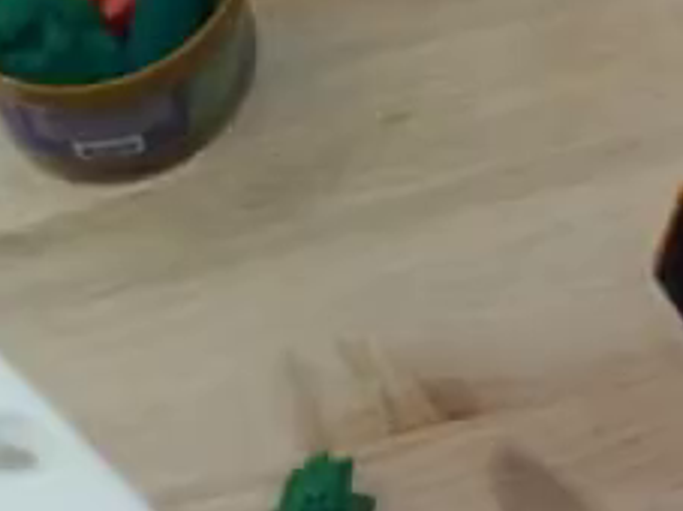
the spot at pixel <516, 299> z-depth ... 0.50 meters
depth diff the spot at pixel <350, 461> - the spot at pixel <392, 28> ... -0.11 meters
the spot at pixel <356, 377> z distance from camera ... 0.48 meters
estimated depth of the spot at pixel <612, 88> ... 0.54 meters
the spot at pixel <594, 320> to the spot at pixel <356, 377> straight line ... 0.10 meters
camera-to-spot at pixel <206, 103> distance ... 0.49 meters
